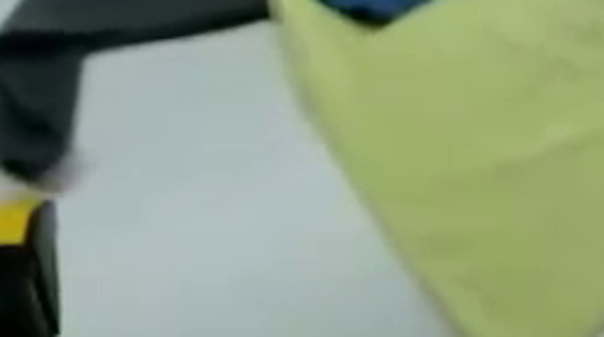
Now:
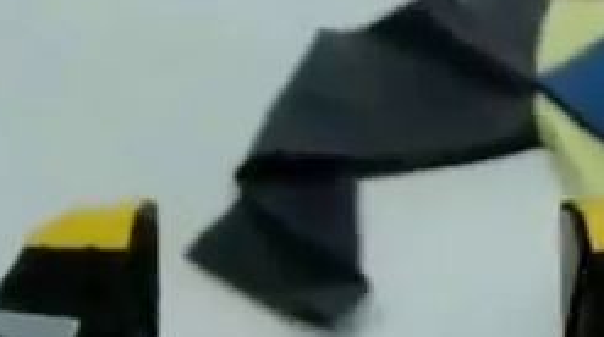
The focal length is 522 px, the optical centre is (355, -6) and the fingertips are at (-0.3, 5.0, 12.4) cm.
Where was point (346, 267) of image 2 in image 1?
[49, 125]
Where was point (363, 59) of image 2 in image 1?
out of view
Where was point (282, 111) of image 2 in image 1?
out of view
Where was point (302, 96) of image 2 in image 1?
out of view
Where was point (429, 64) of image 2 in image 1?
out of view
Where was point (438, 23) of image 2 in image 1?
out of view
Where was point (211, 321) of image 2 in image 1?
out of view
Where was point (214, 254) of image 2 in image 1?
out of view
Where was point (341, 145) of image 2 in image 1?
[69, 22]
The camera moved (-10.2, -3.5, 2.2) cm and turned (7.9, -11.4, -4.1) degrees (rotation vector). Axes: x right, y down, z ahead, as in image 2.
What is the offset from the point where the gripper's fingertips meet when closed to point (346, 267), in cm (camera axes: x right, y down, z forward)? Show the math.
In image 1: (49, 125)
Lens distortion: too large to triangulate
Depth by eye ≈ 20.8 cm
Right of the camera ≈ -0.4 cm
Down from the camera ≈ 12.1 cm
Offset = (right, down, depth) - fingertips = (-0.4, 12.1, 20.8) - (-0.3, 5.0, 12.4) = (-0.1, 7.1, 8.4) cm
Between the fingers? no
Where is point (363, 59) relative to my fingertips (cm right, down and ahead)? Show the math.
In image 1: out of view, so can't triangulate
Depth by eye ≈ 33.8 cm
Right of the camera = (x - centre x) * depth / focal length = (363 - 355) * 33.8 / 522 = 0.5 cm
Down from the camera = (y - centre y) * depth / focal length = (59 - (-6)) * 33.8 / 522 = 4.2 cm
Offset = (right, down, depth) - fingertips = (0.5, 4.2, 33.8) - (-0.3, 5.0, 12.4) = (0.8, -0.8, 21.4) cm
Between the fingers? no
